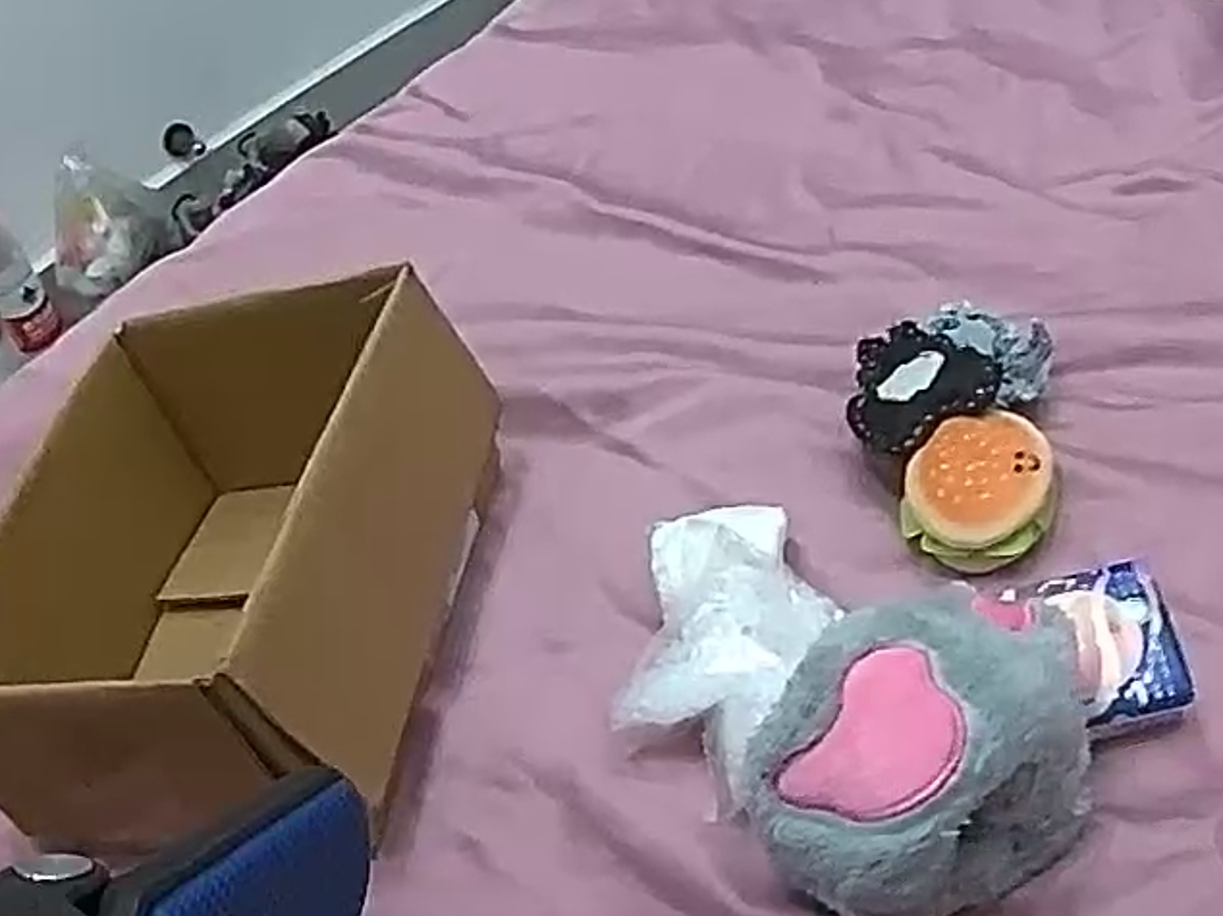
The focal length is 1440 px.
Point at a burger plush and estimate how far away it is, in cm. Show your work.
Pixel: (978, 484)
Endpoints: (897, 494), (1058, 494)
Apparent size = 1058 - 897 = 161 px
True size: about 5.2 cm
Distance from the camera = focal length * true size / apparent size = 1440 * 5.2 / 161 = 46.5 cm
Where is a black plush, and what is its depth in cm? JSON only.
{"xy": [930, 369], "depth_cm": 50.2}
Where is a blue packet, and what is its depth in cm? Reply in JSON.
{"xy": [1123, 658], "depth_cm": 42.1}
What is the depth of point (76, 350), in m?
0.704
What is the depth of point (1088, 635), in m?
0.427
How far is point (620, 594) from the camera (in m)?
0.500
